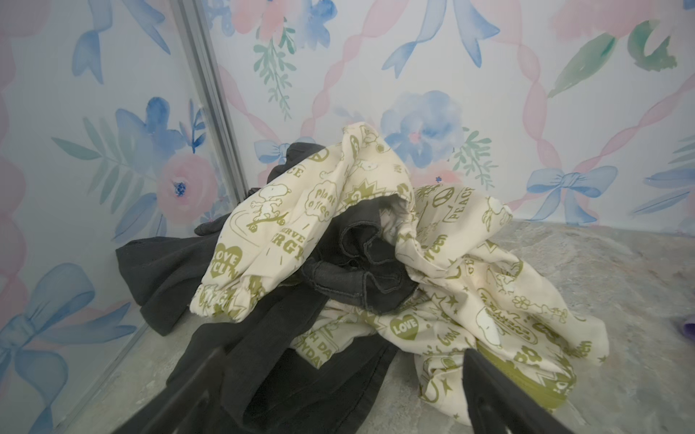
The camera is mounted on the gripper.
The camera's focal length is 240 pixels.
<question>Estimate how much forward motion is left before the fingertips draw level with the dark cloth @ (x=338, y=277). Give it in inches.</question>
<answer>Around 4.4 in to go.</answer>
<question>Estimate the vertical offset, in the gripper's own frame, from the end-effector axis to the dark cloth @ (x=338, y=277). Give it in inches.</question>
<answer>It's 2.0 in down in the gripper's frame.</answer>
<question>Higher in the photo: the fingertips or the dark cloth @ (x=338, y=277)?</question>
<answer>In the photo, the dark cloth @ (x=338, y=277) appears higher than the fingertips.</answer>
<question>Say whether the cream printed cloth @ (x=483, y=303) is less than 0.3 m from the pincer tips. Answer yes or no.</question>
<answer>yes</answer>
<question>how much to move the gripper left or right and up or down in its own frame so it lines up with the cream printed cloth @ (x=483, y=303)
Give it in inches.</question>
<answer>You'd move 5.9 in right and 3.8 in down.</answer>
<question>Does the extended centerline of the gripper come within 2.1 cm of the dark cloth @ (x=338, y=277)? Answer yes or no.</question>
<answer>no</answer>
